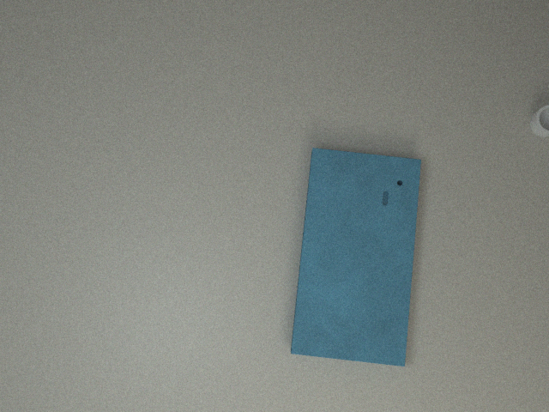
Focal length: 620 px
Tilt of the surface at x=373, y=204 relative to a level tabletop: 0 deg
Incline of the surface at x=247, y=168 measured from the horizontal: 0 deg
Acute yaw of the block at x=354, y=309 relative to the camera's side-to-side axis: 84 deg
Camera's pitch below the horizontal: 82 deg
